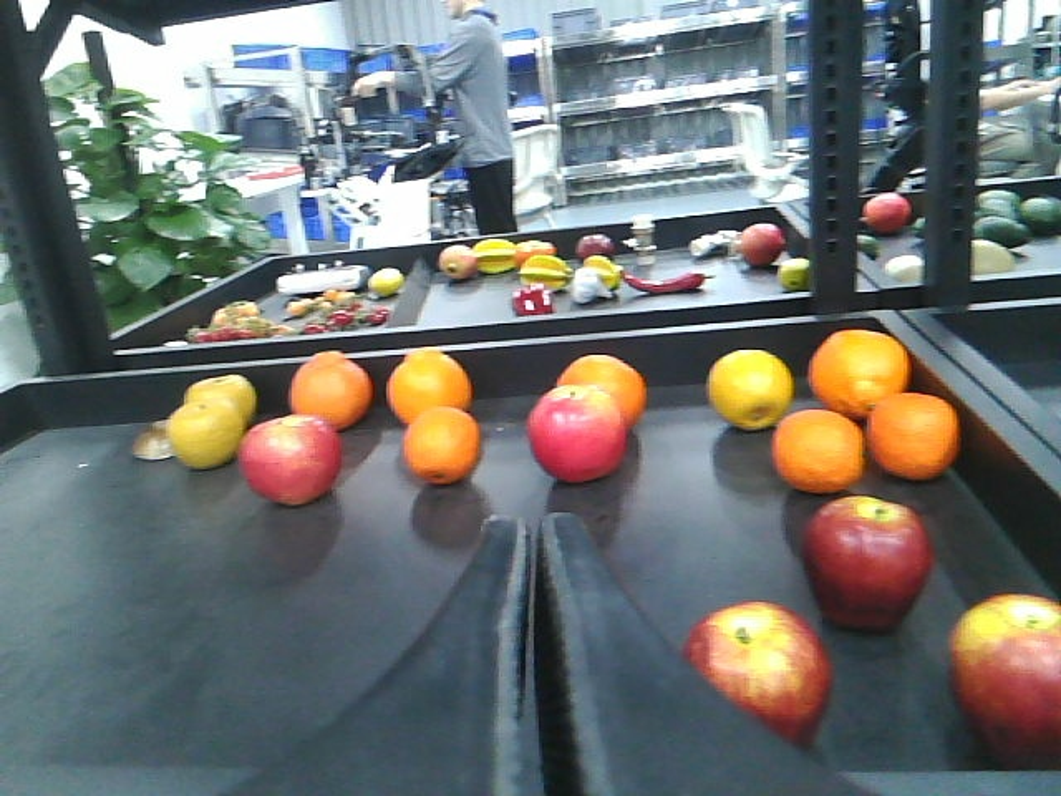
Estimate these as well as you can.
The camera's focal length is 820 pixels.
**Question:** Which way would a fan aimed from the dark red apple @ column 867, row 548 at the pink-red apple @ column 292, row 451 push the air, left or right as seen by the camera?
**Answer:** left

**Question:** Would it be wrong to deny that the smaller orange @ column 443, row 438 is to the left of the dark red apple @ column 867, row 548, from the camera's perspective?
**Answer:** yes

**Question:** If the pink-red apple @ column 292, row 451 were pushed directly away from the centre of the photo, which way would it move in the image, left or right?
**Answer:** left

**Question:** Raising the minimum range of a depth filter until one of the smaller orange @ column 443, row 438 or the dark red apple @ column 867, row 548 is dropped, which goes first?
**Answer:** the dark red apple

